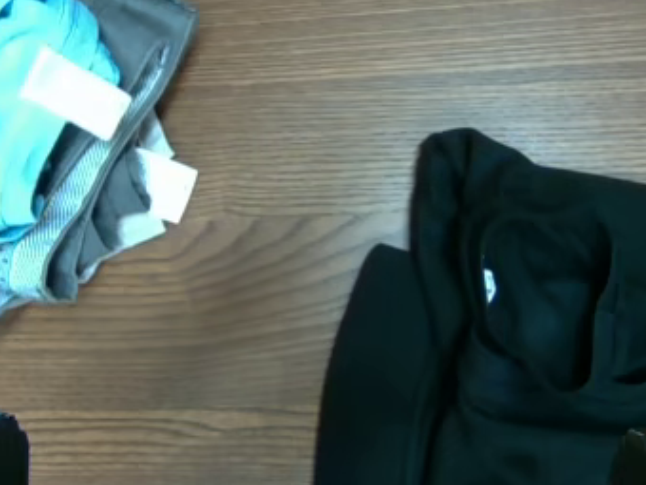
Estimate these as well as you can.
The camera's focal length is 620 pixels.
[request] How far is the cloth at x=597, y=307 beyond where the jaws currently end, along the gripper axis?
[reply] Approx. 228 mm
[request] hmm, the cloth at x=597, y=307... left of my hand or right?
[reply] Right
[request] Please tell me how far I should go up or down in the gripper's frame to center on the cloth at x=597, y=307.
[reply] Down: 122 mm
